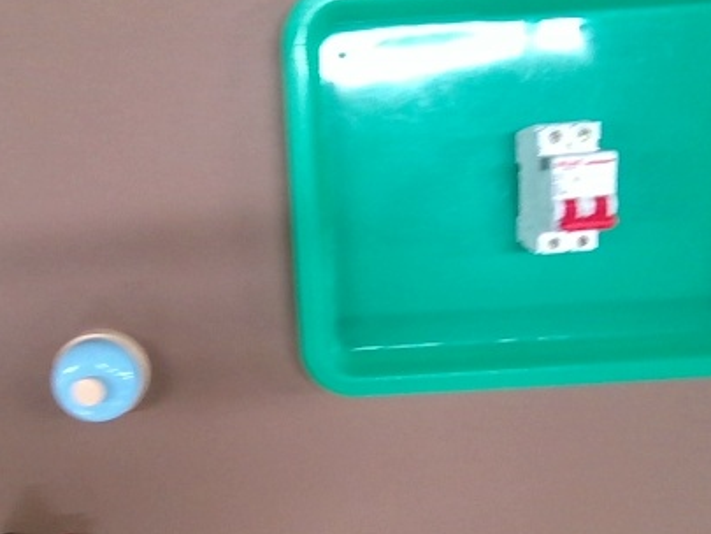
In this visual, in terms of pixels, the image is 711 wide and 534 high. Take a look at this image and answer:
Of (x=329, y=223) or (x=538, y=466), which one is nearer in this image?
(x=329, y=223)

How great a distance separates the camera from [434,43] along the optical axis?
452 mm

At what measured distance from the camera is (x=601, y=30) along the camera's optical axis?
461mm

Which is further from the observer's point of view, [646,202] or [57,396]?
[646,202]

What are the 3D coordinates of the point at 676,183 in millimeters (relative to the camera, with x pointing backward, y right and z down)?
(-484, 214, -55)

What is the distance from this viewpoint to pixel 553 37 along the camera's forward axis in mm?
459

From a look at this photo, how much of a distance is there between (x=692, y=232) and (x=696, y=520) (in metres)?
0.225

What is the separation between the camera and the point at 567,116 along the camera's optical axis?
0.470m

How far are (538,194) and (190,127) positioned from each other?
0.225 m

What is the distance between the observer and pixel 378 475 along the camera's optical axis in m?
0.505

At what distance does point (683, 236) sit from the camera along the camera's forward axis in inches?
19.35

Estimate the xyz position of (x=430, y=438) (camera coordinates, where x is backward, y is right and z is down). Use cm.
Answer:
(-50.4, 5.5, 12.7)

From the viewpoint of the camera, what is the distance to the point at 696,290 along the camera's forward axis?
0.499 m

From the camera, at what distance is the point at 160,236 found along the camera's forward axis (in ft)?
1.499

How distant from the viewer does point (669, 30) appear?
1.524 feet

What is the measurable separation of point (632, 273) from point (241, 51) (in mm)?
305

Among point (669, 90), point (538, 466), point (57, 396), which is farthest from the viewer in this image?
point (538, 466)

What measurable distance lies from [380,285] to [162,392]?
0.573ft

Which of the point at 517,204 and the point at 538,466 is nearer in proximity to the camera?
the point at 517,204

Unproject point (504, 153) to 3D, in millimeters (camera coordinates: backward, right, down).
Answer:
(-470, 98, -74)

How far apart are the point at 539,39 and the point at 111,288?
0.328m

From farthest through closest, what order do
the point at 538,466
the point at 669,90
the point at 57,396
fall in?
the point at 538,466, the point at 669,90, the point at 57,396

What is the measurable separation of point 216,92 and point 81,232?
5.20 inches
